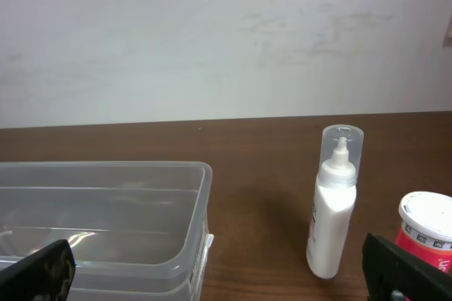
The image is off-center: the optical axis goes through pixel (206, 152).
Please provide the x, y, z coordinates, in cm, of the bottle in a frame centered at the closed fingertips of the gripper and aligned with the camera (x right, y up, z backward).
(10.3, 0.1, -12.6)

